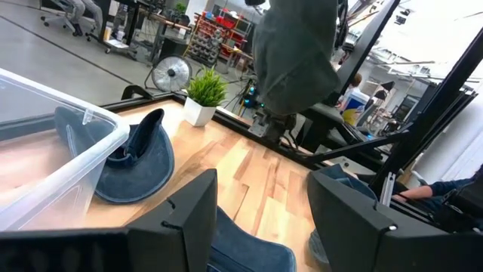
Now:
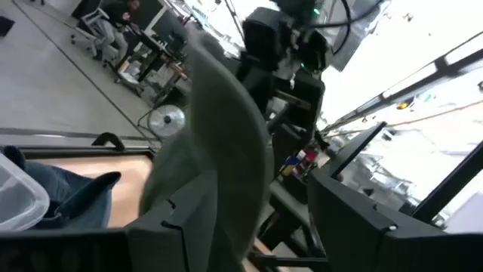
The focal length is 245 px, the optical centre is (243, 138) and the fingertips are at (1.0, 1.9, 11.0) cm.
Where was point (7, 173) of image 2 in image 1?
[81, 109]
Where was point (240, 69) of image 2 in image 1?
out of view
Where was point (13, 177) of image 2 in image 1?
[88, 110]
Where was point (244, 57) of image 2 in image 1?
out of view
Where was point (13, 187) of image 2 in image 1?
[90, 122]
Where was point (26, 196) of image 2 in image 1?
[105, 127]
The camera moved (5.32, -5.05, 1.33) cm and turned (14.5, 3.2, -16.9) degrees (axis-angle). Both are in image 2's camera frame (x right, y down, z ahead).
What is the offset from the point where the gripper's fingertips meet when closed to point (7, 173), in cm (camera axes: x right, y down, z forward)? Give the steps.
Same point in image 1: (81, 109)
Lens distortion: small
Without the rotation = (81, 109) rotated by (-14.5, -3.2, 16.9) degrees = (71, 122)
Parallax in x = 71 - 7 = 64 px
Pixels from centre = 71 - 243 = -172 px
Depth = (focal length * move right - pixels from centre * move ahead) / parallax = (245 * 5.32 - (-172) * 1.33) / 64 = (1303.4 - (-228.76)) / 64 = 1532.16 / 64 = 23.9 cm
Right of the camera: about -23.4 cm
Down from the camera: about 3.5 cm
From the fingertips = (right, down, depth) - fingertips = (-23.4, 3.5, 23.9) - (1.0, 1.9, 11.0) = (-24.4, 1.6, 12.9) cm
Between the fingers? no
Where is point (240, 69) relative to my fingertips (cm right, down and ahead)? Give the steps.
Same point in image 1: out of view, so can't triangulate
Estimated depth: about 27.2 cm
Right of the camera = (x - centre x) * depth / focal length = (240 - 243) * 27.2 / 245 = -0.3 cm
Down from the camera = (y - centre y) * depth / focal length = (69 - 138) * 27.2 / 245 = -7.7 cm
From the fingertips = (right, down, depth) - fingertips = (-0.3, -7.7, 27.2) - (1.0, 1.9, 11.0) = (-1.3, -9.6, 16.2) cm
Between the fingers? no
